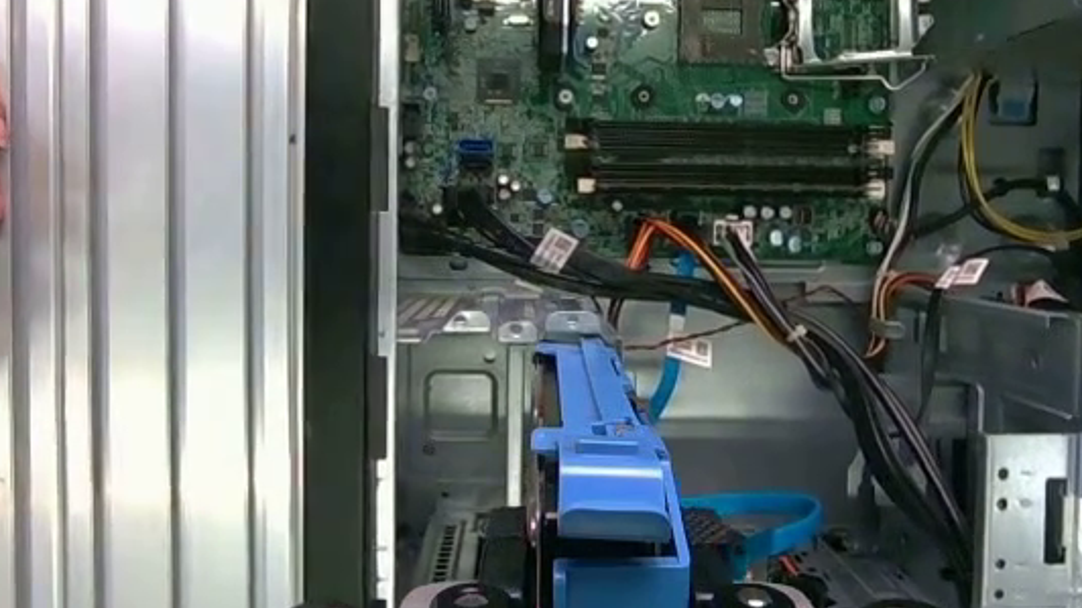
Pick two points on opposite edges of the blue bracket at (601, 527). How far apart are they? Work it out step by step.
Actual size ~ 2.0 cm
Endpoints: (557, 530), (679, 522)
Size in the image = sqrt((679 - 557)**2 + (530 - 522)**2) = 122 px
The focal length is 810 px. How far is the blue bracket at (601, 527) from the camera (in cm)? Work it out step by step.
Depth = focal length * actual size / size in the image = 810 * 2.0 / 122 = 13.3 cm
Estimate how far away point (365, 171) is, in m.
0.242
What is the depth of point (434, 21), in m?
0.394
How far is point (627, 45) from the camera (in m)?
0.401
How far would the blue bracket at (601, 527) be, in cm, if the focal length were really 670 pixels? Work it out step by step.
Depth = focal length * actual size / size in the image = 670 * 2.0 / 122 = 11.0 cm
